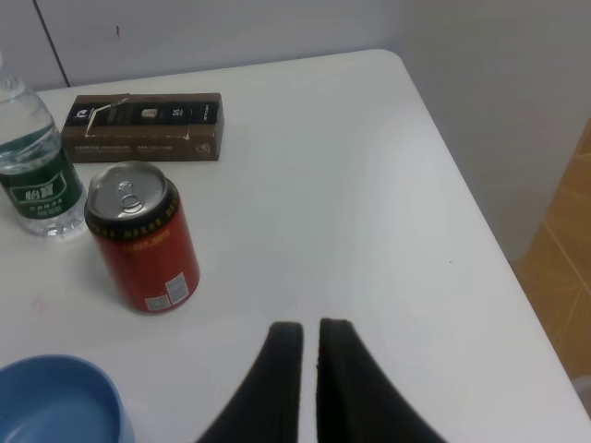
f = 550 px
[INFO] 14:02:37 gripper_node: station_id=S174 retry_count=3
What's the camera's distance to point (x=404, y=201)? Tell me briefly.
Around 52.2 cm.
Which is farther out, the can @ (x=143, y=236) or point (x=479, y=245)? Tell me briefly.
Point (x=479, y=245) is further.
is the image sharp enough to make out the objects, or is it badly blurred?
It's sharp enough to make out the objects clearly.
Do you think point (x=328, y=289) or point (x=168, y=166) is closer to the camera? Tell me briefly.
Pretty sure it's point (x=328, y=289).
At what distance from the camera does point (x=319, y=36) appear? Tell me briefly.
That's 68.3 cm.
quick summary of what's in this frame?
A white tabletop holds a red drink can with a silver top, part of a clear bottle with a green label, a dark rectangular box and part of a blue round item, with dark gripper fingers at the bottom edge.
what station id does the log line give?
The station id is S174.
